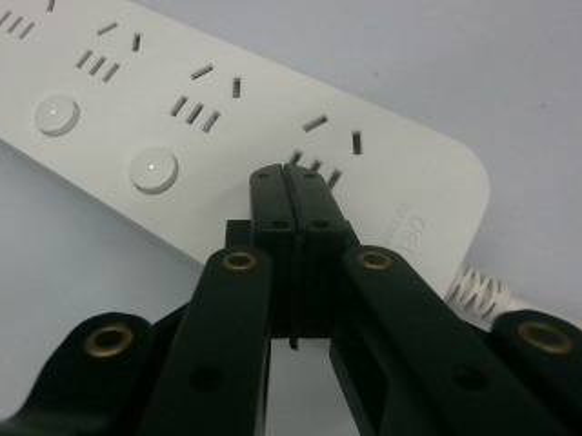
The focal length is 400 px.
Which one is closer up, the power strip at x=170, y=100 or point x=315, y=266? point x=315, y=266
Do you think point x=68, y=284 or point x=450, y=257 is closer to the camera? point x=450, y=257
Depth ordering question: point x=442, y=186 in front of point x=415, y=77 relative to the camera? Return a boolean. true
